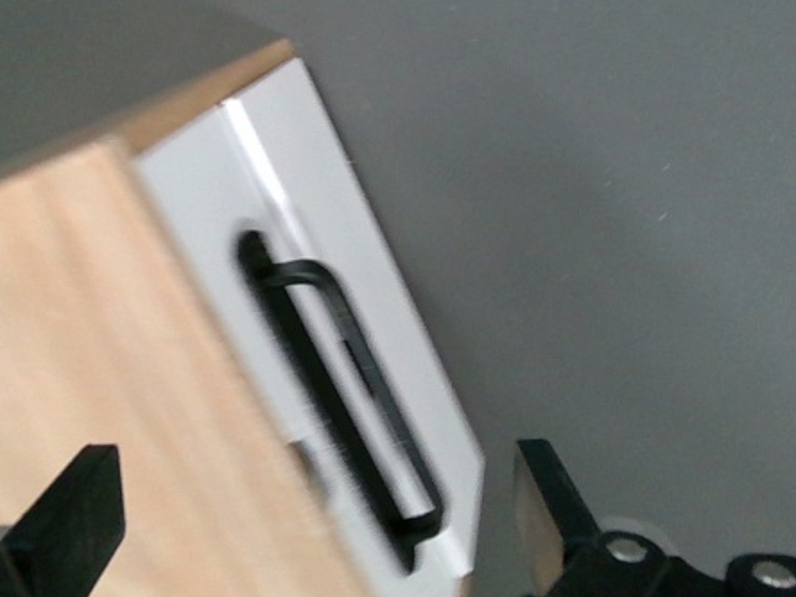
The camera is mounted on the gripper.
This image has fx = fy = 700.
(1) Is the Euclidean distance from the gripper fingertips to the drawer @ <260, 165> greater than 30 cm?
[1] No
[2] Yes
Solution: 1
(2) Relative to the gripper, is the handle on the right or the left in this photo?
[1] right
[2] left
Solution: 2
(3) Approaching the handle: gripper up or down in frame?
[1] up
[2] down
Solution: 1
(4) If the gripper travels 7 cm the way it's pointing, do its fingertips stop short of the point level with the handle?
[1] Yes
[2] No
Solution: 1
